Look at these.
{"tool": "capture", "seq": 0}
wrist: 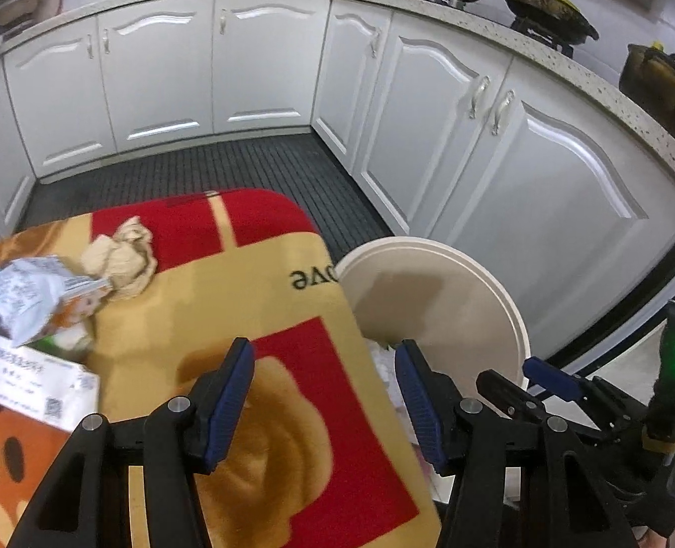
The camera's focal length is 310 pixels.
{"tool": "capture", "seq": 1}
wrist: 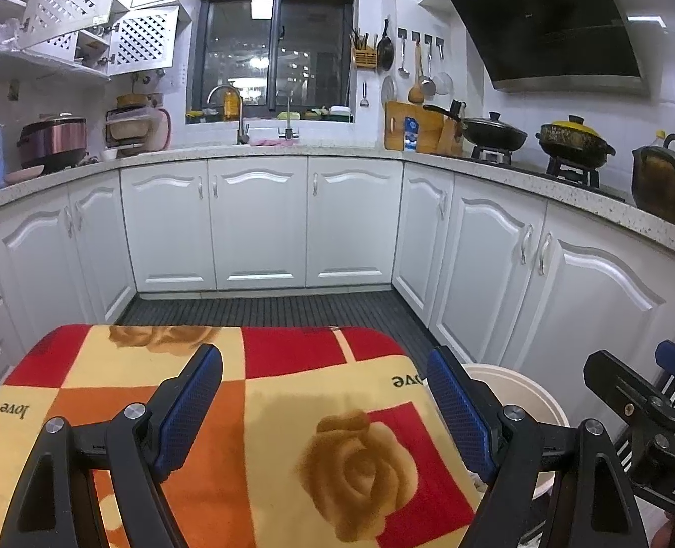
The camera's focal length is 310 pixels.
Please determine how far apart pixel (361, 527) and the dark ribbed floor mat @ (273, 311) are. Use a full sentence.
The vector from pixel (361, 527) to the dark ribbed floor mat @ (273, 311) has a length of 132.5 cm.
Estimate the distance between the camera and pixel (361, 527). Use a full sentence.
The range from the camera to pixel (361, 527) is 18.5 cm.
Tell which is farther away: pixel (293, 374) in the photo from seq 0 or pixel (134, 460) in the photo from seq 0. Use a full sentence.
Of pixel (293, 374) in the photo from seq 0 and pixel (134, 460) in the photo from seq 0, the one sitting further away is pixel (293, 374) in the photo from seq 0.
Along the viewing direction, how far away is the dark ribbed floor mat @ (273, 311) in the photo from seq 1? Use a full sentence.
From the look of it, the dark ribbed floor mat @ (273, 311) in the photo from seq 1 is 146.8 cm from the camera.
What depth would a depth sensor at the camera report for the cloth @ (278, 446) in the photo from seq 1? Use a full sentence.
The cloth @ (278, 446) in the photo from seq 1 is at a depth of 25.8 cm.
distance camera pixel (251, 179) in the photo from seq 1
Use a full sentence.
Measured from the camera, pixel (251, 179) in the photo from seq 1 is 131.9 cm away.
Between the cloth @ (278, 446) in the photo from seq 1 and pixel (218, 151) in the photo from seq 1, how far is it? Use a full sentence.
Pixel (218, 151) in the photo from seq 1 and the cloth @ (278, 446) in the photo from seq 1 are 129.0 cm apart.
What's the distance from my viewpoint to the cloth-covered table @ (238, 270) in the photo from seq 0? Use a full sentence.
Along the camera's viewing axis, the cloth-covered table @ (238, 270) in the photo from seq 0 is 23.8 cm out.
